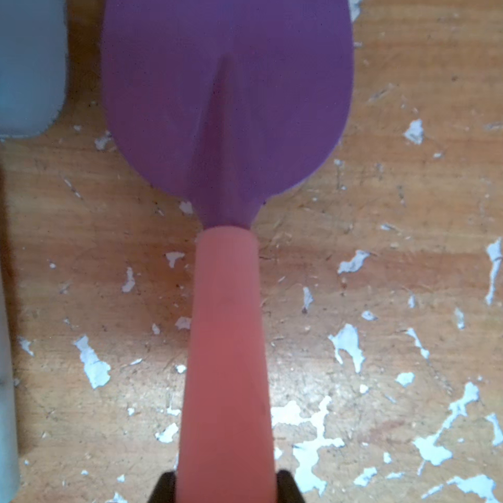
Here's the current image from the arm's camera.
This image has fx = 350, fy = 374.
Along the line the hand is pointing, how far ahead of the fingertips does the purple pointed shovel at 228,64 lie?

6.0 centimeters or so.

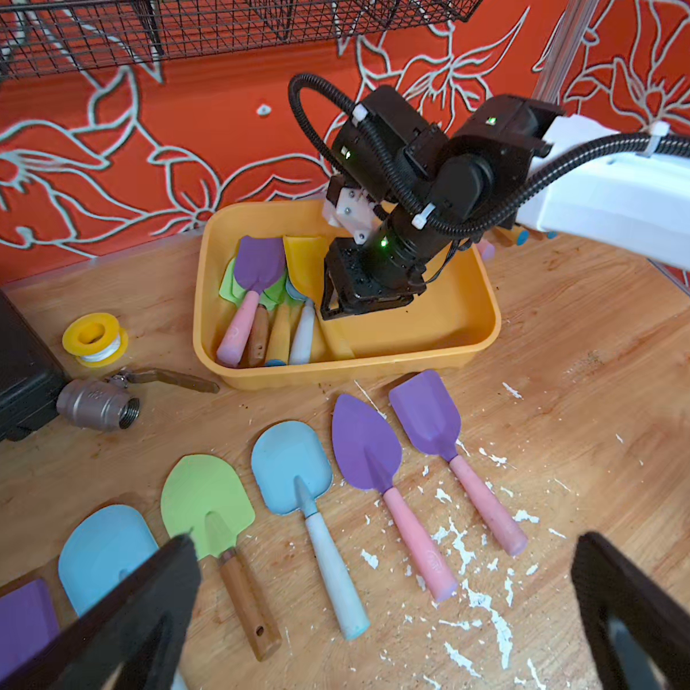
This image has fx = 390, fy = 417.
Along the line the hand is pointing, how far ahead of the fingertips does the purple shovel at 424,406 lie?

31.1 centimeters or so.

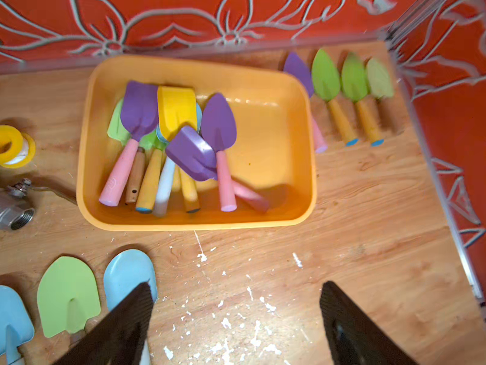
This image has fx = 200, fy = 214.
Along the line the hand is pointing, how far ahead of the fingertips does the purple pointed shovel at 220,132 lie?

30.3 centimeters or so.

